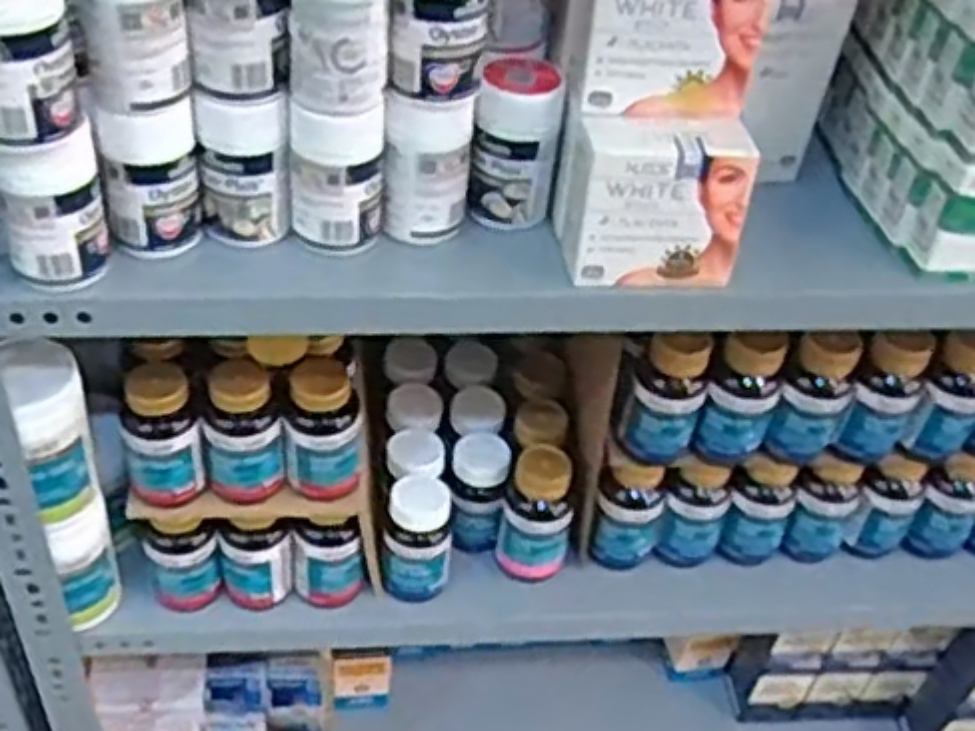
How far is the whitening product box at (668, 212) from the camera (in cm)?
63.6
